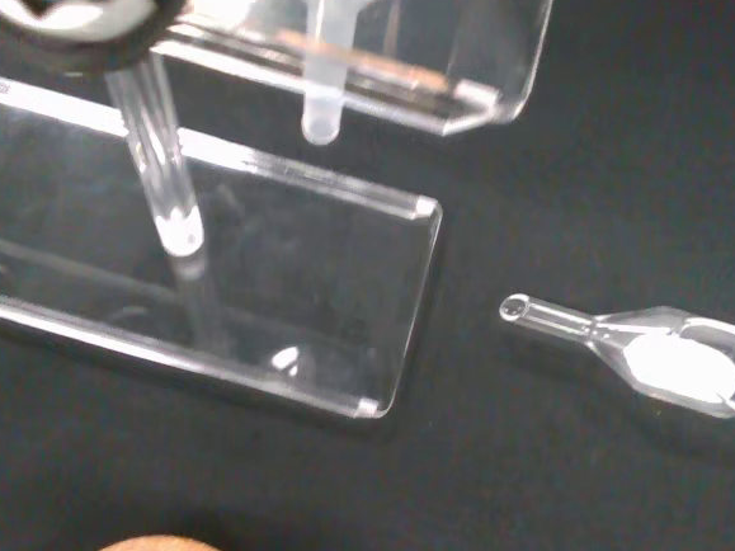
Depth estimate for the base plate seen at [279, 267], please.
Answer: roughly 31.7 cm
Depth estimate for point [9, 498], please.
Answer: roughly 27.3 cm
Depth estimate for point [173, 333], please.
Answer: roughly 30.1 cm
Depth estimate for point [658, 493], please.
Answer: roughly 29.6 cm
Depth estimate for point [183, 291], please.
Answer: roughly 30.8 cm
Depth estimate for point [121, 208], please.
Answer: roughly 32.0 cm
